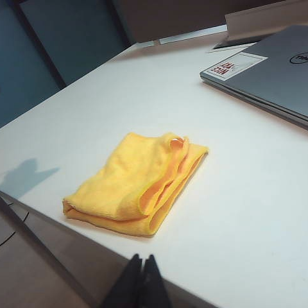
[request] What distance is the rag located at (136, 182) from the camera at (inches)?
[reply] 14.0
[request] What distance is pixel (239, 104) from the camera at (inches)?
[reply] 17.6
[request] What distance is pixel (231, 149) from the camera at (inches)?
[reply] 14.3
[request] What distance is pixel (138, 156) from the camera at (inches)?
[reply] 15.9
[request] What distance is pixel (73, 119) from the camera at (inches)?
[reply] 28.1
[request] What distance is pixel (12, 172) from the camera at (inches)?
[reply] 23.0
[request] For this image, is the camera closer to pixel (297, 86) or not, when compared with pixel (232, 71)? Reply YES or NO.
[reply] YES
